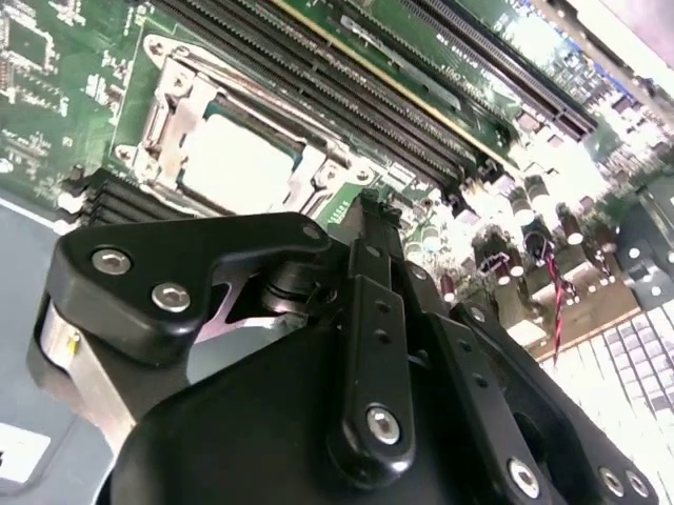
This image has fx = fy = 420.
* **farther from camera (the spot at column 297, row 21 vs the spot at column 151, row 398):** the spot at column 297, row 21
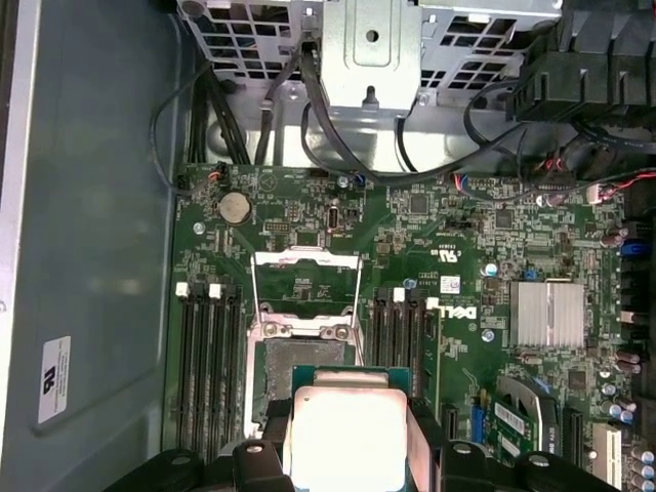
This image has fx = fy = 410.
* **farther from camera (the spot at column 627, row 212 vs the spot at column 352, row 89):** the spot at column 627, row 212
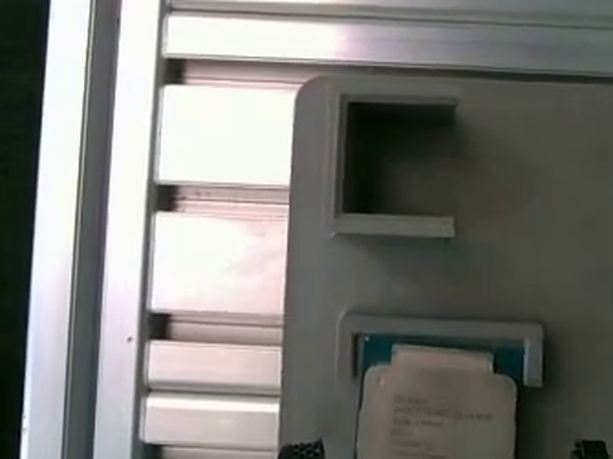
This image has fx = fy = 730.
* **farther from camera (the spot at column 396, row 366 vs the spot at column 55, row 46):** the spot at column 55, row 46
